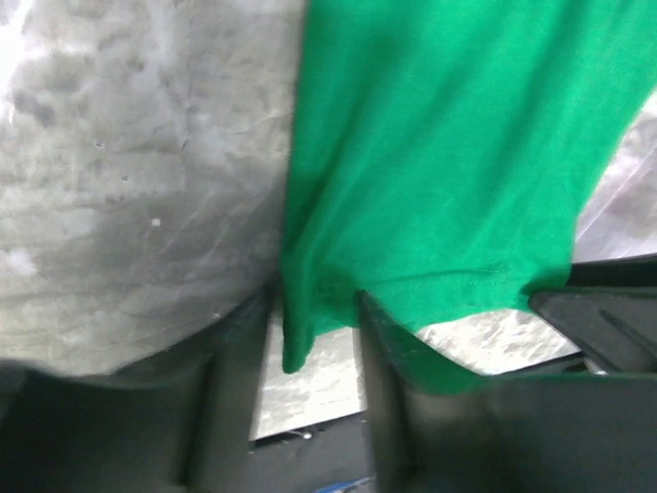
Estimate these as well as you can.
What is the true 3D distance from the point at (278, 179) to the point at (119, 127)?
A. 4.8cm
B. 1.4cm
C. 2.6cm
A
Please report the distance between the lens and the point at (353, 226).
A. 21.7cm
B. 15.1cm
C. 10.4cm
B
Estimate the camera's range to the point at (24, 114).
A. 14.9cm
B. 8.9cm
B
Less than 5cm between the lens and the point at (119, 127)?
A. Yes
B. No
B
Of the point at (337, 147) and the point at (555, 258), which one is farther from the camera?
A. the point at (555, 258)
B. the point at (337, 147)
A
